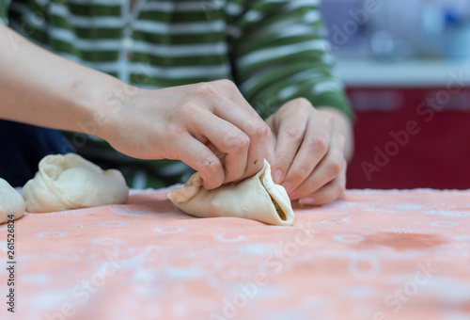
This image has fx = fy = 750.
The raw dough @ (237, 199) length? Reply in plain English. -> It's about 0.09 m long.
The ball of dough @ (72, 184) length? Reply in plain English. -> That's around 0.08 m.
